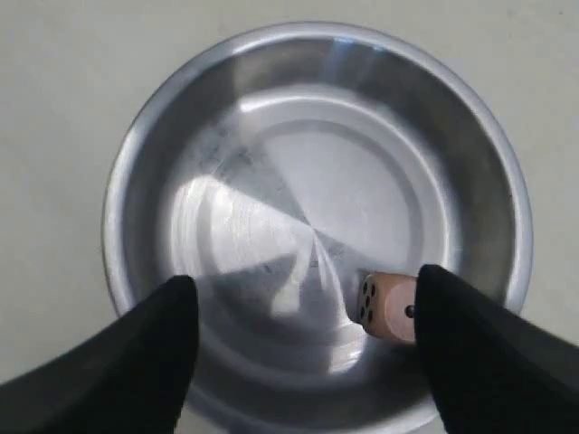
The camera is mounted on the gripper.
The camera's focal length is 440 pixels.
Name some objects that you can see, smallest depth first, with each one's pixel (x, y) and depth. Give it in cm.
- wooden die: [385, 301], 19.6 cm
- stainless steel bowl: [280, 166], 24.0 cm

